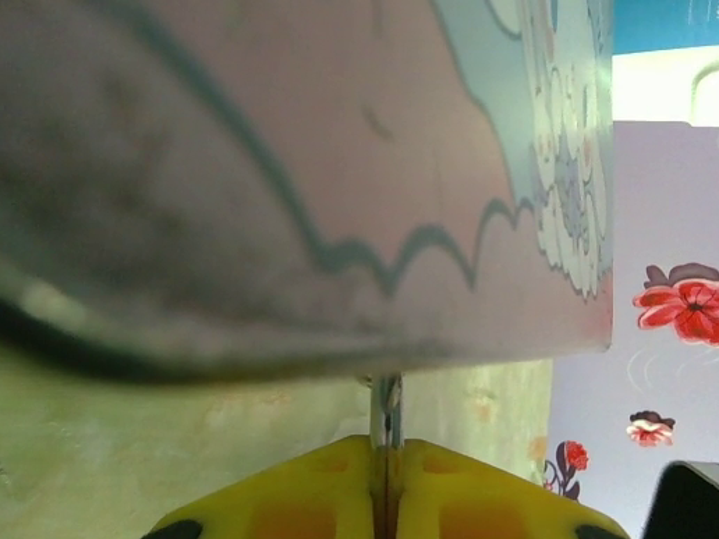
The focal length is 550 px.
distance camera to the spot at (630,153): 25.2 in.
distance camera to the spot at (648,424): 22.5 in.
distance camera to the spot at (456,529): 2.7 in.
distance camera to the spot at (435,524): 2.5 in.
